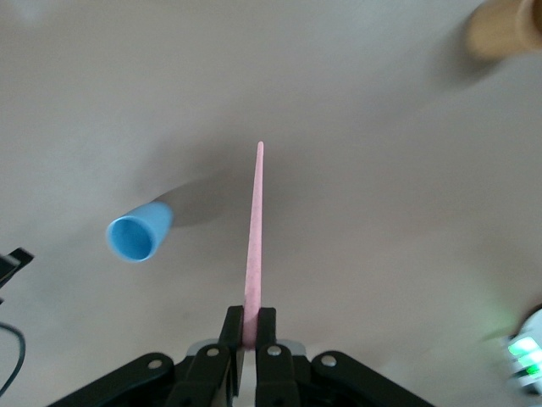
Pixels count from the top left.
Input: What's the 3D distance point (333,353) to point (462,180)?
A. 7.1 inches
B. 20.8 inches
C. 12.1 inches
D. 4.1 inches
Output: B
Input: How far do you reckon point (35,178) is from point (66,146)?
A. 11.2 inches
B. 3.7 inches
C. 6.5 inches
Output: B
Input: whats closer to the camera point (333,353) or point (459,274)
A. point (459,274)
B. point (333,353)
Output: B
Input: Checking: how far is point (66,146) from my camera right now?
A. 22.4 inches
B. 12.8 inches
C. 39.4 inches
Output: A
